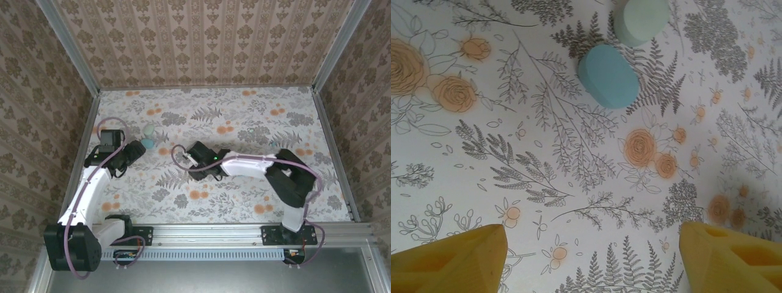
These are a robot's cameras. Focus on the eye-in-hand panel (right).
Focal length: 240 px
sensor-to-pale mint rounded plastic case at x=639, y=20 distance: 21.9 centimeters.
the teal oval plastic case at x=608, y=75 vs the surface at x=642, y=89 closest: The teal oval plastic case at x=608, y=75.
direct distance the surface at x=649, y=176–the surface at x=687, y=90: 11.1 centimeters.
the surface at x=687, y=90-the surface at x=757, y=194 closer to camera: The surface at x=687, y=90.
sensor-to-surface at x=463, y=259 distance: 6.7 centimeters.
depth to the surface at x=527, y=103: 20.2 centimeters.
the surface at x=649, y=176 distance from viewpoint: 25.6 centimeters.
